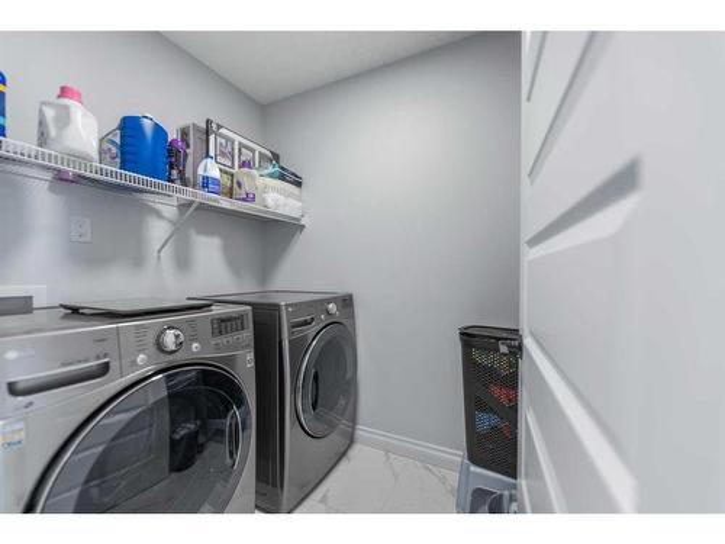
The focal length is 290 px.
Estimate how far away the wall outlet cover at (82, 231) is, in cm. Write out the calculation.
Endpoints: (81, 216), (81, 242)
True span ≈ 11.7 cm
Span in pixels = 242 - 216 = 26 px
Distance from the camera = focal length * true span / span in pixels = 290 * 11.7 / 26 = 130.5 cm
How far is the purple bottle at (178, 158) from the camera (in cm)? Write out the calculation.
Endpoints: (177, 138), (177, 183)
True span ≈ 22.2 cm
Span in pixels = 183 - 138 = 45 px
Distance from the camera = focal length * true span / span in pixels = 290 * 22.2 / 45 = 143.1 cm
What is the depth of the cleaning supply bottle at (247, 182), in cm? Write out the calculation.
Endpoints: (247, 166), (247, 202)
True span ≈ 21.2 cm
Span in pixels = 202 - 166 = 36 px
Distance from the camera = focal length * true span / span in pixels = 290 * 21.2 / 36 = 170.8 cm
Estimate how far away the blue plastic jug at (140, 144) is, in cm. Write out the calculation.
Endpoints: (144, 115), (144, 176)
True span ≈ 24.8 cm
Span in pixels = 176 - 115 = 61 px
Distance from the camera = focal length * true span / span in pixels = 290 * 24.8 / 61 = 117.9 cm
